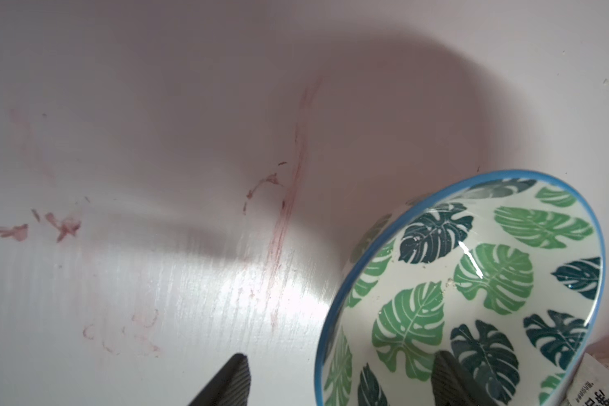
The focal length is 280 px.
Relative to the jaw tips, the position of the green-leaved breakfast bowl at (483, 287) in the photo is higher.
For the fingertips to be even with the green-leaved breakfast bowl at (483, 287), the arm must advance 5.2 cm.
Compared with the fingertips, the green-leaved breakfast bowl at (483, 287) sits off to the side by 7.7 cm right.
